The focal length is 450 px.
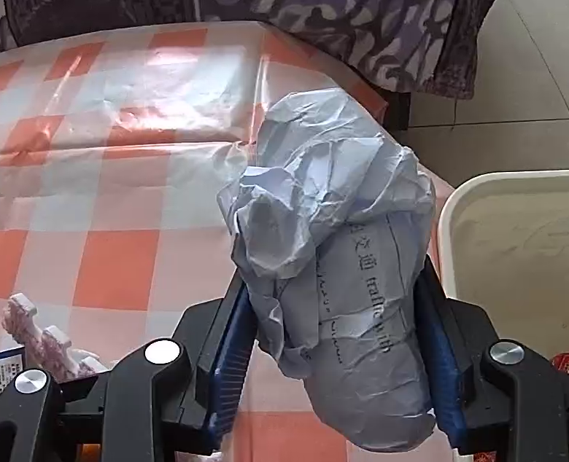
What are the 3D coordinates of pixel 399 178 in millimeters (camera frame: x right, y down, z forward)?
(24, -11, 91)

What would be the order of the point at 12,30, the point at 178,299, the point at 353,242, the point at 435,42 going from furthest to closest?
the point at 12,30 → the point at 435,42 → the point at 178,299 → the point at 353,242

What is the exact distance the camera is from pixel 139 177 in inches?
11.94

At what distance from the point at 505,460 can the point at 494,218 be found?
25.7 centimetres

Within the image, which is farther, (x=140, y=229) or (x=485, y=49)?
(x=485, y=49)

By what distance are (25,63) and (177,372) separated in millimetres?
478

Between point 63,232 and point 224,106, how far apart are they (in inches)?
6.00

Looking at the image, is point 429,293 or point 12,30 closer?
point 429,293

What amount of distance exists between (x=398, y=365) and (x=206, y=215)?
0.208 metres

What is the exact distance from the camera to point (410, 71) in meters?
0.411

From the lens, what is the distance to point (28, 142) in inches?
13.12

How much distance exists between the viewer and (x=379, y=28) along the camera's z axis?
394mm

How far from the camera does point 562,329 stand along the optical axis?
0.408 m

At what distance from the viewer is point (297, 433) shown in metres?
0.210

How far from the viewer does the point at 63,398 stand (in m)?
0.074

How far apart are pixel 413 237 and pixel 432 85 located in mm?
411

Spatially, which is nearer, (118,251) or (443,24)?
(118,251)

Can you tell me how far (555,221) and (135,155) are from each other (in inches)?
12.19

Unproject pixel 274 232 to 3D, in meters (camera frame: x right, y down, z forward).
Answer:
(-0.002, 0.000, 0.093)

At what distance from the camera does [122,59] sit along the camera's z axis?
383 mm

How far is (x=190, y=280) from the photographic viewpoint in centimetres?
26.1

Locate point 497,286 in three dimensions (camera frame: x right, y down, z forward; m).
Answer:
(0.188, 0.055, 0.371)

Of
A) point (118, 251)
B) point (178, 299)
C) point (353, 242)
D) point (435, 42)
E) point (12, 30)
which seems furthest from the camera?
point (12, 30)
